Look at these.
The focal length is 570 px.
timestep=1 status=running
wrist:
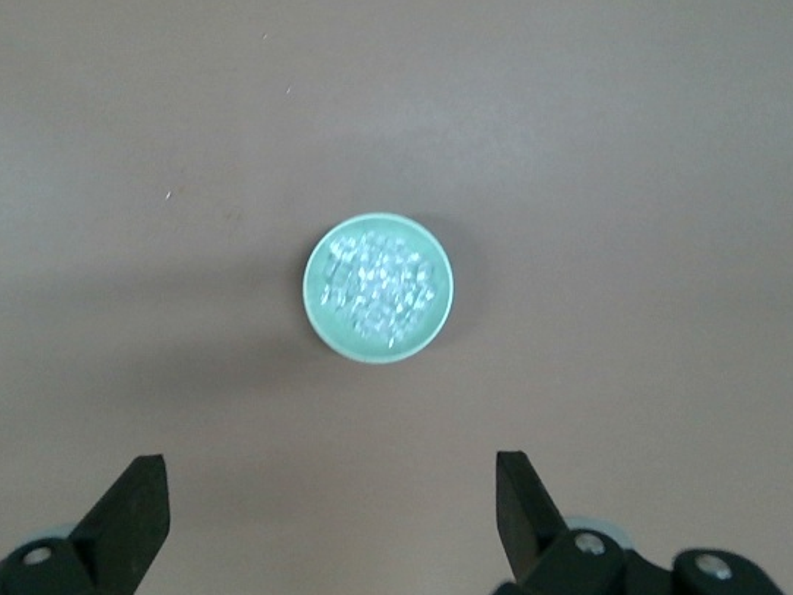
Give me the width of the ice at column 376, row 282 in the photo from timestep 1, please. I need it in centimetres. 11.2 cm
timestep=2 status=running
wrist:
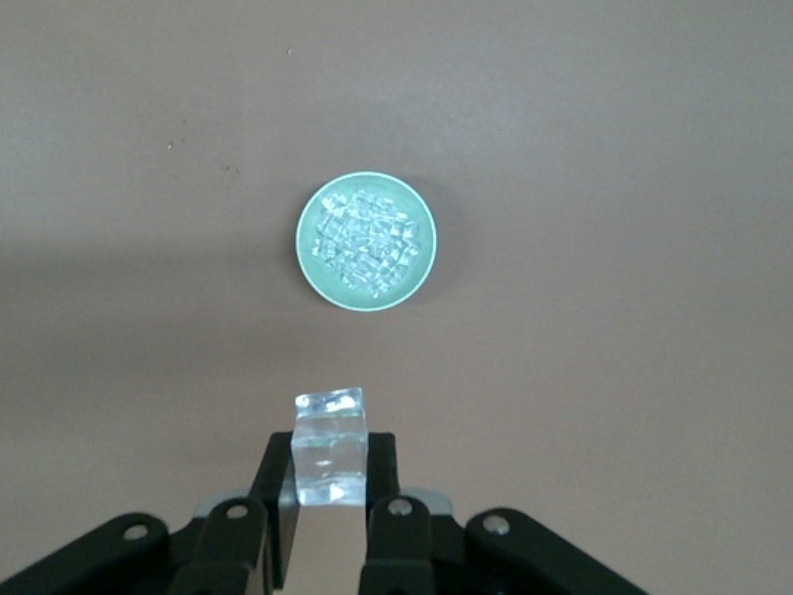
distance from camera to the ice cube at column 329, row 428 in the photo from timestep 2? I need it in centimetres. 15.1 cm
